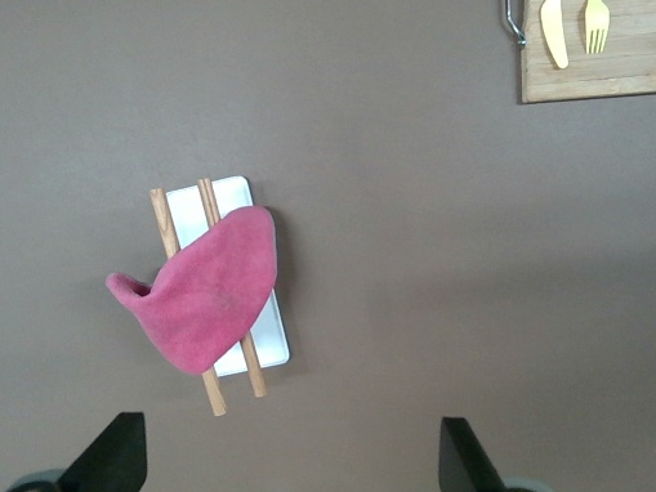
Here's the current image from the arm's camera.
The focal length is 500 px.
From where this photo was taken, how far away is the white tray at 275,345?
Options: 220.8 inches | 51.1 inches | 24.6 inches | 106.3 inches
24.6 inches
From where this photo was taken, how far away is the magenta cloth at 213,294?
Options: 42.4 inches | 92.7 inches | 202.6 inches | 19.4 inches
19.4 inches
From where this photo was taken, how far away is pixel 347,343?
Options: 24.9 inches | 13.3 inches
24.9 inches
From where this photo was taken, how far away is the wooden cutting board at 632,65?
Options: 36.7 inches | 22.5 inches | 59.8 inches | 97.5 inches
22.5 inches
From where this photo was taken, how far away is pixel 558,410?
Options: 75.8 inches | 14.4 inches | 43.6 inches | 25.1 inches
25.1 inches
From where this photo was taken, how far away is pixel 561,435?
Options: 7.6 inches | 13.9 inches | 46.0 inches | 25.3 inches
25.3 inches
